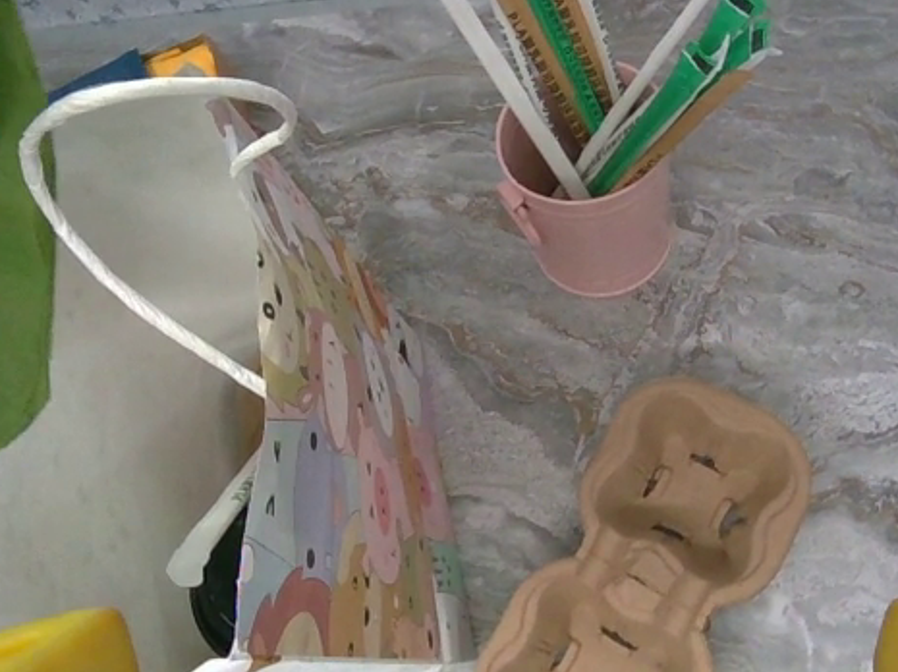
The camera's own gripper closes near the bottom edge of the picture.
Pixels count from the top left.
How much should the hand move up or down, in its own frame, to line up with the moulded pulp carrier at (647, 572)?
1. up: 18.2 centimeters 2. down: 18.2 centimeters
2
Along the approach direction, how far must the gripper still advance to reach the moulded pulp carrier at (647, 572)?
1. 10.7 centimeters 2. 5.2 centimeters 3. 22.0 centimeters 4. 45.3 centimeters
3
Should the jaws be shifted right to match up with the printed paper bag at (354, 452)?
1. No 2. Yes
1
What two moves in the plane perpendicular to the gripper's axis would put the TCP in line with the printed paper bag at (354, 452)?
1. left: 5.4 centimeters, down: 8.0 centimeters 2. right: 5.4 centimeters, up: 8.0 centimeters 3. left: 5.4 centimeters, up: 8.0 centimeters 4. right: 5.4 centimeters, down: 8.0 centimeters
1
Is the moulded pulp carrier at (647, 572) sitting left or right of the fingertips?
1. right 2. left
1
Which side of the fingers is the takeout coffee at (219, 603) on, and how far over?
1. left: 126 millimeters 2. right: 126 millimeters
1
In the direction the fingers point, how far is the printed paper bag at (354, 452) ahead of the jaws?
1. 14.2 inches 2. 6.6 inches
2
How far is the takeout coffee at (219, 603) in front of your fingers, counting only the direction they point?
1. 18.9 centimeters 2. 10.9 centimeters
1
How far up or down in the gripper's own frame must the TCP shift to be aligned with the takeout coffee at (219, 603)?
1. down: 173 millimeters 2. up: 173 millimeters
1
